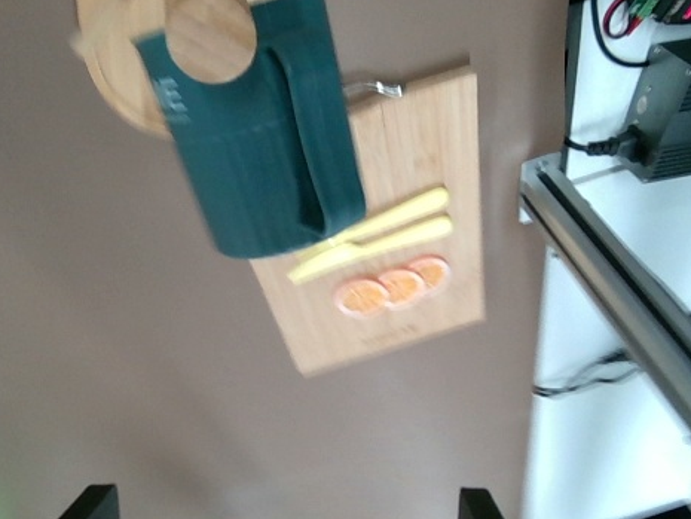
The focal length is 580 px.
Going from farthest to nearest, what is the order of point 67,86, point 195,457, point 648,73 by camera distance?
point 195,457, point 648,73, point 67,86

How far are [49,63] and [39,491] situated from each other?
0.63m

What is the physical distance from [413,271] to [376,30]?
0.26 meters

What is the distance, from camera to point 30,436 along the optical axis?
0.69 metres

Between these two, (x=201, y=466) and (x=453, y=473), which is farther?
(x=453, y=473)

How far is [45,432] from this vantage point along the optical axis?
0.69 meters

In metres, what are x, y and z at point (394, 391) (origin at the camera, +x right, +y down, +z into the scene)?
(0.069, 0.189, 0.811)

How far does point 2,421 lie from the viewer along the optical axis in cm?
66.0

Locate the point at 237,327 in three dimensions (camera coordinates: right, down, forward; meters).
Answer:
(-0.124, 0.079, 0.651)

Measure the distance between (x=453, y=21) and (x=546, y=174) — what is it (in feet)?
0.63

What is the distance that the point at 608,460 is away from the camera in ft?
3.83

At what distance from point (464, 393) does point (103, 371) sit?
510 millimetres

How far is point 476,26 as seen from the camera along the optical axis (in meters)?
0.49

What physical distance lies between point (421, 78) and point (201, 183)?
32.4cm

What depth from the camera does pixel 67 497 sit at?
31.43 inches

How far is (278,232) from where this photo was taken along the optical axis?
235 millimetres

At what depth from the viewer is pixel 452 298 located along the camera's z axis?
0.68 metres

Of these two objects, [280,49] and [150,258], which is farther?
[150,258]

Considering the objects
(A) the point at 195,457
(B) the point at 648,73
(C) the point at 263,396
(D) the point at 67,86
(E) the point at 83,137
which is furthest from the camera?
(A) the point at 195,457

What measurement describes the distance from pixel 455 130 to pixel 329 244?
0.16 m

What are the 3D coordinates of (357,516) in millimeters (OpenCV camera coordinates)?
(23, 494, 1074)

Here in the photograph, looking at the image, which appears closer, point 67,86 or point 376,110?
point 67,86

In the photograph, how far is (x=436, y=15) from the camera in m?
0.47
